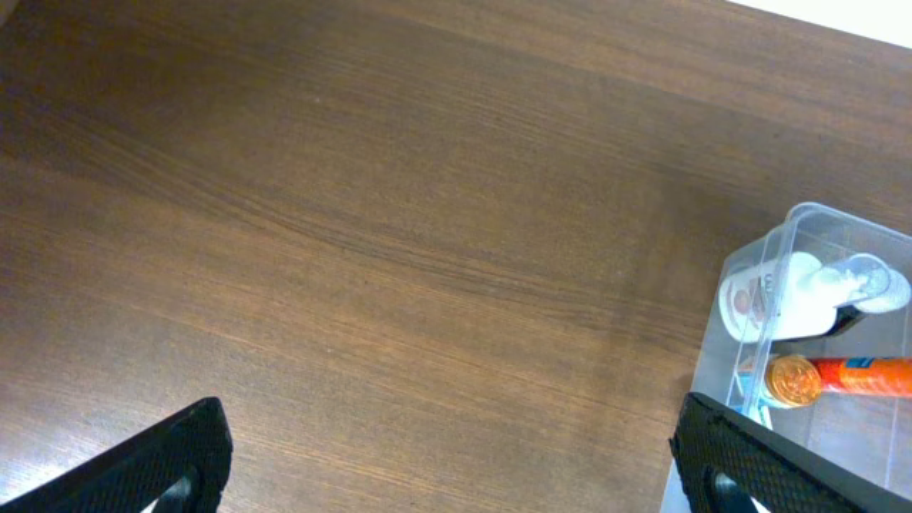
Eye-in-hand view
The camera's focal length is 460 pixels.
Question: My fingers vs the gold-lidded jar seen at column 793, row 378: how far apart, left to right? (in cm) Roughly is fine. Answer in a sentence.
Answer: To be in line with the gold-lidded jar seen at column 793, row 378, the fingertips should slide 27 centimetres right.

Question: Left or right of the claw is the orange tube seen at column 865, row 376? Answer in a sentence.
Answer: In this image, the orange tube seen at column 865, row 376 sits on the gripper's right.

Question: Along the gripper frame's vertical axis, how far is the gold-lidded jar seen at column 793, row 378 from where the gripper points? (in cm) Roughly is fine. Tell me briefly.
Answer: It's 18 centimetres down.

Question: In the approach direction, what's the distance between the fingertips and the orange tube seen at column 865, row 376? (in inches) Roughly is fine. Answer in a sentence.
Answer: The approach-axis offset between the TCP and the orange tube seen at column 865, row 376 is 8 inches.

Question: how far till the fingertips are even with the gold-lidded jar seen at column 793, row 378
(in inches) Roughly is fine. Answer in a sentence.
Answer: Along where the gripper points, the separation between its tips and the gold-lidded jar seen at column 793, row 378 is 9 inches.

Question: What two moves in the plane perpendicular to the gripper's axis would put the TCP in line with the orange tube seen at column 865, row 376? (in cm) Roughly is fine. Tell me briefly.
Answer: It's 30 centimetres right and 15 centimetres down.

